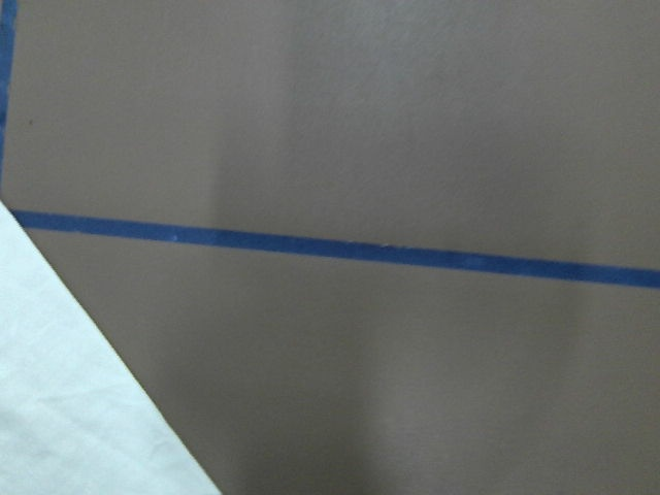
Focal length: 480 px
**What distance is there between the spot at pixel <188, 466> and the spot at pixel <230, 306>, in centimeters? A rough figure will do. Write numbers in words.**
nine centimetres

**Could you work out the distance between the spot at pixel <373, 244> and the spot at pixel <364, 72>, in centimeters? A rough figure will do. Write numbers in words.**
ten centimetres

**Estimate how far from the lens the spot at pixel <373, 244> is. Use centimeters. A rough figure will do. Write numbers in words.**
twenty-six centimetres

**Tell me how far into the scene the spot at pixel <188, 466> sits, measured from the camera. Use centimeters. A rough figure will do. Write numbers in words.**
twenty-seven centimetres

**The spot at pixel <364, 72> — depth, in centimeters? A rough figure will do. Write numbers in words.**
twenty-six centimetres

**How far are the spot at pixel <372, 38> and the spot at pixel <223, 34> from each other, in centimeters? A rough figure will do. Write numbers in words.**
eight centimetres

